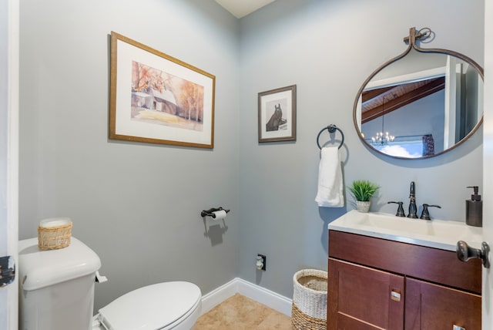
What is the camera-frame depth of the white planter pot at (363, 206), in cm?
150.1
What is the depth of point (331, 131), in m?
1.69
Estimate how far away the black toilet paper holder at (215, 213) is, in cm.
186.4
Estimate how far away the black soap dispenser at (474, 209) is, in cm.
118.8
